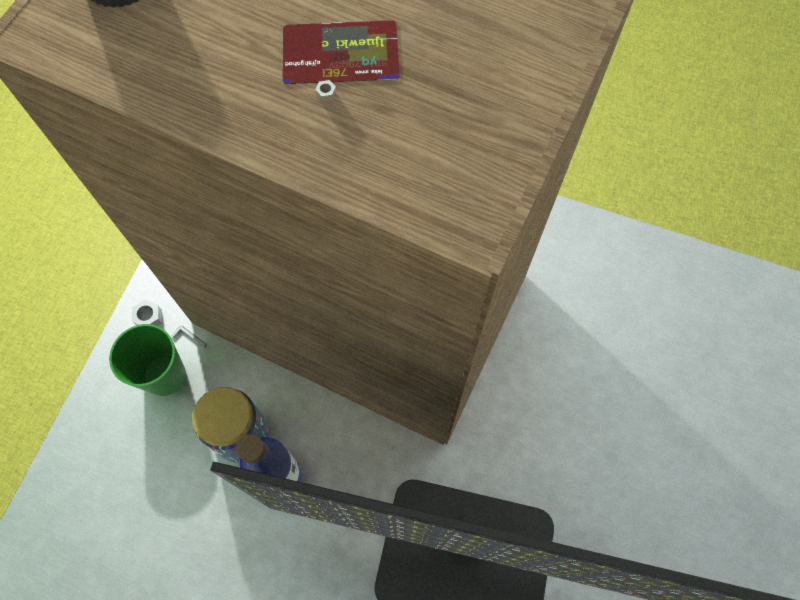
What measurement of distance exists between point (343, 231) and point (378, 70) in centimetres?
12.3

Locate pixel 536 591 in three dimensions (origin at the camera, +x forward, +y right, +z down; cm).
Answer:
(98.5, 17.9, 38.2)

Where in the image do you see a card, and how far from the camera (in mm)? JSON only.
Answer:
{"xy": [340, 52], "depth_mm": 561}

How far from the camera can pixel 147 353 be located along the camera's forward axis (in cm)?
108.2

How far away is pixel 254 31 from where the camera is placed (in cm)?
56.9

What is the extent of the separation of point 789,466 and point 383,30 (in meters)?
0.86

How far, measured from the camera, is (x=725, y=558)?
3.308 feet

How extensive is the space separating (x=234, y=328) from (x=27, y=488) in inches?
14.53

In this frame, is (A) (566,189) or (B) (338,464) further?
(A) (566,189)

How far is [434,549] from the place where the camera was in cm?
100.4

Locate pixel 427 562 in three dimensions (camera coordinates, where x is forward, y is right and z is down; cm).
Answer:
(99.8, 3.7, 34.9)

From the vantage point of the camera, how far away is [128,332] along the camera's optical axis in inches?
40.15

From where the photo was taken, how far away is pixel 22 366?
1758mm

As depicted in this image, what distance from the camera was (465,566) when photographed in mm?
996

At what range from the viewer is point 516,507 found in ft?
3.36

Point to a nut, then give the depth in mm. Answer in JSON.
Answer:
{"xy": [146, 307], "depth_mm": 1129}

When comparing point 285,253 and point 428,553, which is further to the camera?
point 428,553

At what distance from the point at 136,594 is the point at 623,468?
2.237 ft

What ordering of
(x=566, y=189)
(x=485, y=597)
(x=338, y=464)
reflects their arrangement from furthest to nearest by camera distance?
1. (x=566, y=189)
2. (x=338, y=464)
3. (x=485, y=597)
